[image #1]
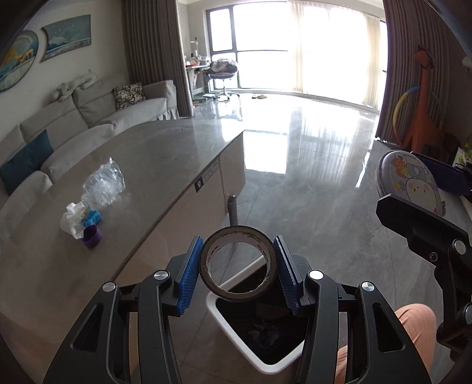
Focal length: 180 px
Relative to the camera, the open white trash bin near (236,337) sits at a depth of 0.25 m.
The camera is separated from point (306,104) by 2.55 m.
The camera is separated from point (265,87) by 3.33 m.
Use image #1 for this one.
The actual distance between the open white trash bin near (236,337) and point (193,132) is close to 0.62 m.
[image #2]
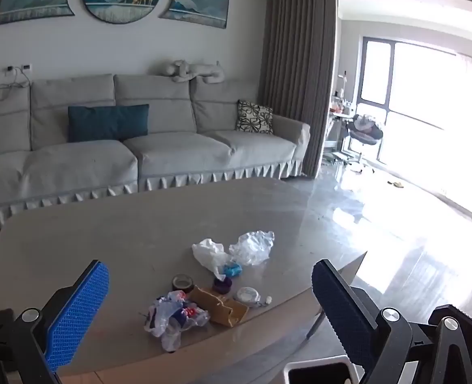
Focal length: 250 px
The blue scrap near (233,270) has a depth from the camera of 0.59 m.
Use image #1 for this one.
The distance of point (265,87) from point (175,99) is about 2.29 m.
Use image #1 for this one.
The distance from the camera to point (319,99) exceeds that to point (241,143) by 2.32 m.
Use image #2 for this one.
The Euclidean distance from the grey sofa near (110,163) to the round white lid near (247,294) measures 1.20 m.
